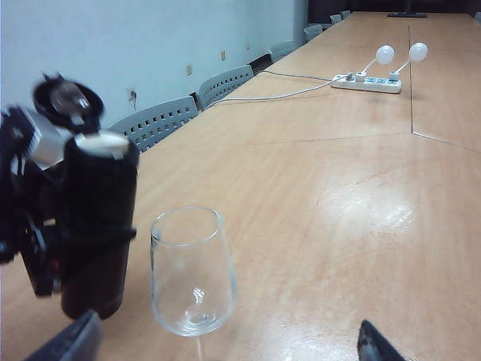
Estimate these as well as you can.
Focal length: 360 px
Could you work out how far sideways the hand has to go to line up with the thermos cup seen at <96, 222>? 14.5 cm left.
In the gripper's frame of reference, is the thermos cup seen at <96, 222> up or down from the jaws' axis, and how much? It's 12.4 cm down in the gripper's frame.
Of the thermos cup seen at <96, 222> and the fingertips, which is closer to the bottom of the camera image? The fingertips are closer to the bottom edge than the thermos cup seen at <96, 222>.
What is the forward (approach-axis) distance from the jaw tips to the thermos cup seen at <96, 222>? 19.9 cm more.
